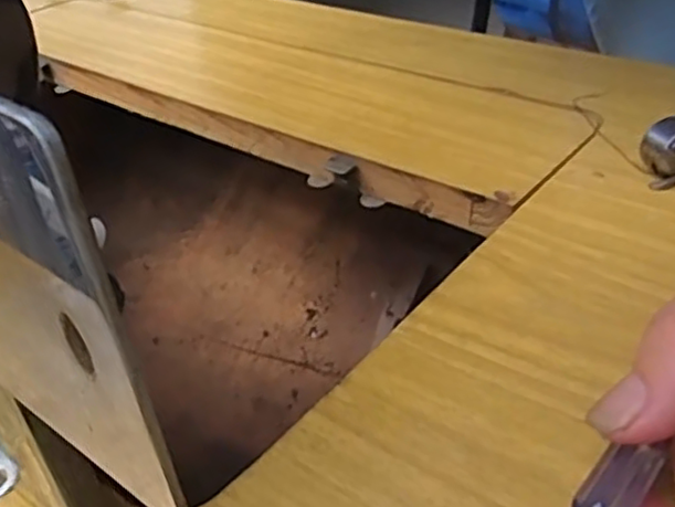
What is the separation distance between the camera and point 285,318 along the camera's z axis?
49.2 cm

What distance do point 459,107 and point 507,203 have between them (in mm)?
92

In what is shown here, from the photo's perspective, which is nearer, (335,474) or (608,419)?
(608,419)

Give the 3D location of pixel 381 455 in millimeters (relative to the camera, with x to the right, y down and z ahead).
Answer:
(12, 54, 192)

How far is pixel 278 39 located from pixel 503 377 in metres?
0.32

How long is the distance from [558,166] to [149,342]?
12.76 inches

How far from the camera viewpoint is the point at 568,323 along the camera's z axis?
9.08 inches

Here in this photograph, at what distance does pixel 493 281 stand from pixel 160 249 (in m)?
0.37

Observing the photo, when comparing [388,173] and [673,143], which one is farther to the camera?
[388,173]

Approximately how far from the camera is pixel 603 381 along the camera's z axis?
0.21 m

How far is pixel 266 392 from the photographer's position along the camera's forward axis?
1.541 ft

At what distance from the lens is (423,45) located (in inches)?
17.44

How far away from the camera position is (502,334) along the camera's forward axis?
22.8cm

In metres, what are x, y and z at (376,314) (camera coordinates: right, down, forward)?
(0.024, 0.038, 0.449)

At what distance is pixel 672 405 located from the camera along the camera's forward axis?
15.4cm

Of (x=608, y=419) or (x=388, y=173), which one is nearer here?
(x=608, y=419)

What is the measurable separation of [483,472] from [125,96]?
32.0 centimetres

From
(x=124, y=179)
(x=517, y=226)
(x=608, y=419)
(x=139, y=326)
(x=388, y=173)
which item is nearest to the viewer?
(x=608, y=419)

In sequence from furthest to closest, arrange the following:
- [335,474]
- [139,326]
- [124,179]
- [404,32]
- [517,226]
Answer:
[124,179] → [139,326] → [404,32] → [517,226] → [335,474]

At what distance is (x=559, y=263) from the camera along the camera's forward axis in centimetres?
25.6

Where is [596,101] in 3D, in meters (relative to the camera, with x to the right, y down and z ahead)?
(0.129, -0.076, 0.361)

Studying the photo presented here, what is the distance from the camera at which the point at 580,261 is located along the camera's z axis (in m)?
0.26
